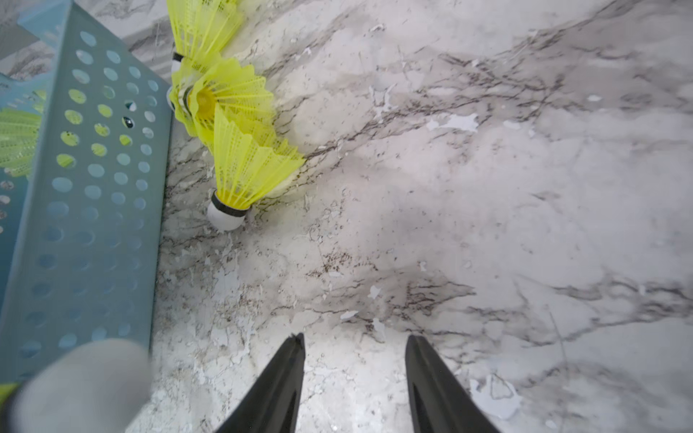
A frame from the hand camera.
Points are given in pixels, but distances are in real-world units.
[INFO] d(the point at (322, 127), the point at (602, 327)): 0.20 metres.
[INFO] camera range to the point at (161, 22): 0.27 metres.
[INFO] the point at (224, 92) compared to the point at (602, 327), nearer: The point at (602, 327).
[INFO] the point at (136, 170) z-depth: 0.19 metres.
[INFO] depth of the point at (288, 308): 0.17 metres.
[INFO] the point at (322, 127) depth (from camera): 0.19 metres.
